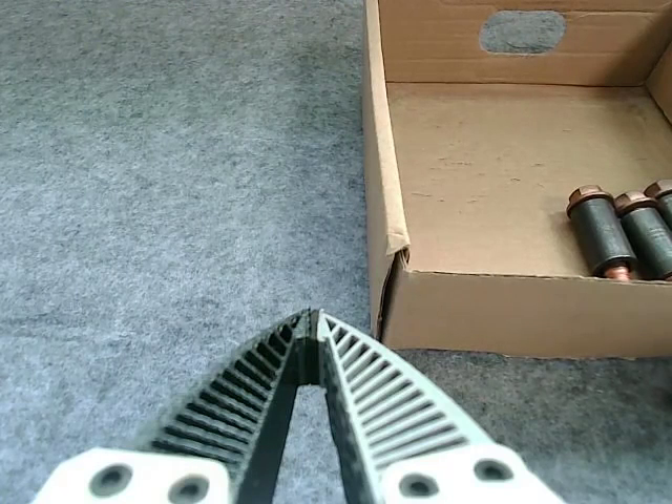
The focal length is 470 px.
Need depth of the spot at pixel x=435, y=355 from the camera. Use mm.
191

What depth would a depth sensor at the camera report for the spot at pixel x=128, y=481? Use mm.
72

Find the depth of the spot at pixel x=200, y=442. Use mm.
85

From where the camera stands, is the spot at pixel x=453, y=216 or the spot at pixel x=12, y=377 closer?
spot at pixel x=12, y=377

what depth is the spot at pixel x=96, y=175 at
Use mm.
251

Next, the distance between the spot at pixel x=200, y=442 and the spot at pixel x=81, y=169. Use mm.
216

